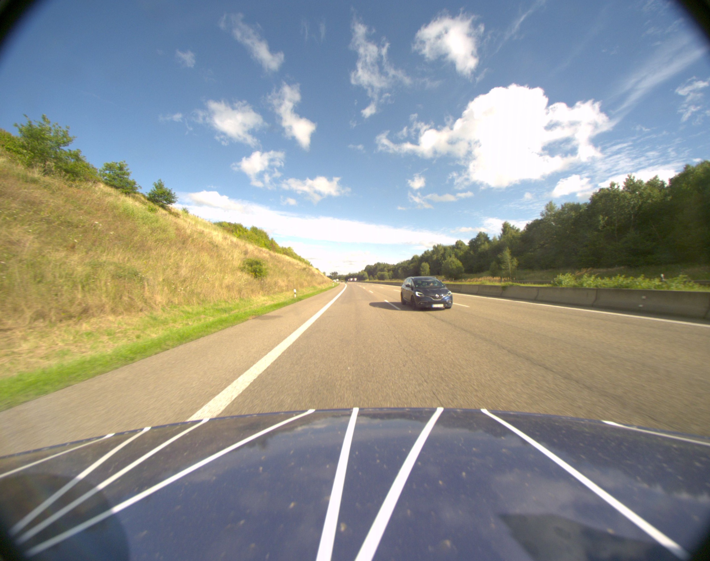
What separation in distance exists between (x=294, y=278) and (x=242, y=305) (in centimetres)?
2543

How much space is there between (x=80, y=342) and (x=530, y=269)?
70.2 metres

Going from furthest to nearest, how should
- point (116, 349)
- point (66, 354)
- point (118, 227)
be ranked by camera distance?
point (118, 227)
point (116, 349)
point (66, 354)

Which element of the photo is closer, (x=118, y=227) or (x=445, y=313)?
(x=445, y=313)

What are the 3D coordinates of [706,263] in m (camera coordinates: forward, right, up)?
(30.35, 42.59, 2.42)

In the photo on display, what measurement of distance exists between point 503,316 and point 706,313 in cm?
533

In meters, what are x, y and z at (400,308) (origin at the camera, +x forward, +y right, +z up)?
(14.42, 2.57, -1.42)

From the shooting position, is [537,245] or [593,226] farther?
[537,245]

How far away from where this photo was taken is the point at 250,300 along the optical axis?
19.4m

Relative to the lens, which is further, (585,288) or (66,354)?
(585,288)

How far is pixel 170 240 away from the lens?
20.0 m

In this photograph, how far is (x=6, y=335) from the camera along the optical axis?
6150 mm

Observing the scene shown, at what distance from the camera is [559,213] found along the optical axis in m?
59.0

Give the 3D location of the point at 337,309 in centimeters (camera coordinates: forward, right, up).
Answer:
(1435, -106, -151)

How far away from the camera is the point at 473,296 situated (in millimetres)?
20634

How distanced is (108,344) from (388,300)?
1502 cm

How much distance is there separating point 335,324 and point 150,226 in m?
18.8

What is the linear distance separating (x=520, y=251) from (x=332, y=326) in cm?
8126

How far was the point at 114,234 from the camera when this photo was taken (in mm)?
14462

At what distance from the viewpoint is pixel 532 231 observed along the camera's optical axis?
67.1 metres

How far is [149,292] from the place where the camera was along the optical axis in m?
11.3

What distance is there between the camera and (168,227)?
20.5m

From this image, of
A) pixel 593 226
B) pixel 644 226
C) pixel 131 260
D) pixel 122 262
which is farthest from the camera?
pixel 593 226
